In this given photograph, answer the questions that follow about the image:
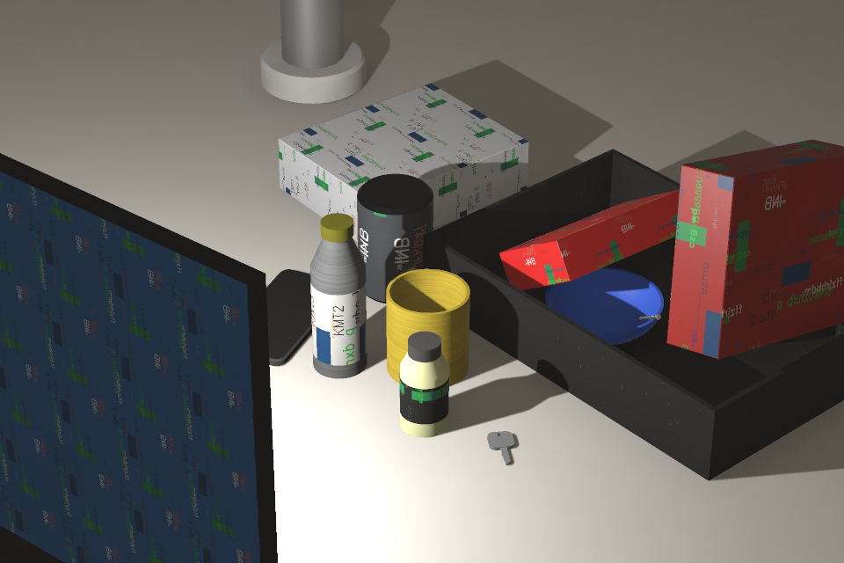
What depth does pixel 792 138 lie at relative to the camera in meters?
2.433

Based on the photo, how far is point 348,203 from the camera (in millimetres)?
2234

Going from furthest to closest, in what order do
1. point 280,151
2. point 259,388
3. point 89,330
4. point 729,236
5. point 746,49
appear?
point 746,49 > point 280,151 > point 729,236 > point 89,330 > point 259,388

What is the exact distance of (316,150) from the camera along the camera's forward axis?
228.4 cm

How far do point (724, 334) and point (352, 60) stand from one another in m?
0.762

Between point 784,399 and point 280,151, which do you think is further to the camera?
point 280,151

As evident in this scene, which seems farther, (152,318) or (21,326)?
(21,326)

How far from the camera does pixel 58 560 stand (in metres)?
1.676

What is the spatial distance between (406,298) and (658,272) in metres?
0.288

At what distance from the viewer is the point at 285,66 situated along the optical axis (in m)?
2.499

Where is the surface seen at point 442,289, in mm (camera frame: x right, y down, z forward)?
(19, 8, 2055)

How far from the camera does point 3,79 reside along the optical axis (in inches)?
100.21

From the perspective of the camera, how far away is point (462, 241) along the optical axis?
7.060ft

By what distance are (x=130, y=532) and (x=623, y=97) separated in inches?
43.12

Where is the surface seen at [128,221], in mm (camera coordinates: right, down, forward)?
(-192, -39, 1431)

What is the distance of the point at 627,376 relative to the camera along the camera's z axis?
76.84 inches

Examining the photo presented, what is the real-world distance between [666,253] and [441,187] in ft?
0.787

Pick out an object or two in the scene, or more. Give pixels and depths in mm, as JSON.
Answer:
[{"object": "box", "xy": [592, 242], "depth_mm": 2072}, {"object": "bowl", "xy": [608, 303], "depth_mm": 2136}]
